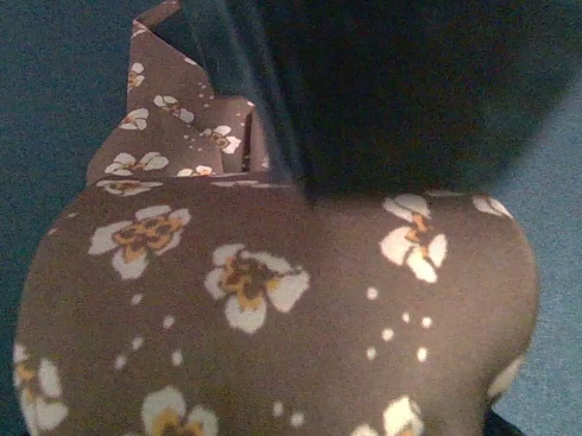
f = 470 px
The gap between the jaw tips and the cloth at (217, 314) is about 2 inches.
